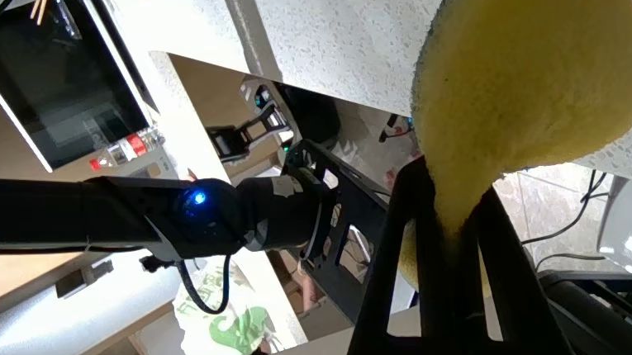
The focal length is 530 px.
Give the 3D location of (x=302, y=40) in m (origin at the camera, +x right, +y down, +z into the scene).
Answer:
(-0.009, -0.115, 0.462)

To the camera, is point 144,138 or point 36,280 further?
point 36,280

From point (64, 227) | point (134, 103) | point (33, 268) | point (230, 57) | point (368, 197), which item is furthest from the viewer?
point (33, 268)

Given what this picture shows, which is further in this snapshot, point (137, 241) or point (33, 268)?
point (33, 268)

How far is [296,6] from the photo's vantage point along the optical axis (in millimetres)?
439

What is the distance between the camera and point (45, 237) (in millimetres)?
476

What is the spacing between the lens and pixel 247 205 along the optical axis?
59.0cm

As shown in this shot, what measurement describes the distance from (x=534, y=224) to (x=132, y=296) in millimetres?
2274

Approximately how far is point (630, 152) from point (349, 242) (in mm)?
438

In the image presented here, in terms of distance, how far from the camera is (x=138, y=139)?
58.95 inches

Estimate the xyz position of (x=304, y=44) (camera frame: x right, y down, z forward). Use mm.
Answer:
(-7, -111, 463)

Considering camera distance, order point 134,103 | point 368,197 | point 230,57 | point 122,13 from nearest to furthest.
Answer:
point 368,197 → point 230,57 → point 122,13 → point 134,103

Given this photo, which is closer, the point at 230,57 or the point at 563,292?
the point at 563,292

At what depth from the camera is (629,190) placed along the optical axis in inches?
38.12

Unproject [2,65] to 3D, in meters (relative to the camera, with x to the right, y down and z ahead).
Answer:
(-0.647, -0.232, 1.228)

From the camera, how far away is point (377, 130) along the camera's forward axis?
215.9cm

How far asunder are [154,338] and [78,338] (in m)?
1.05

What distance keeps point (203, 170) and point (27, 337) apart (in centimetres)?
208.1

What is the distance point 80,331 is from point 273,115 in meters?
1.59

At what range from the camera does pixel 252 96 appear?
264.4cm

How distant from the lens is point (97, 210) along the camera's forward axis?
1.635ft

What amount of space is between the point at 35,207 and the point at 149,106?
1028 mm

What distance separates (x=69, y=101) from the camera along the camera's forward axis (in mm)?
1330
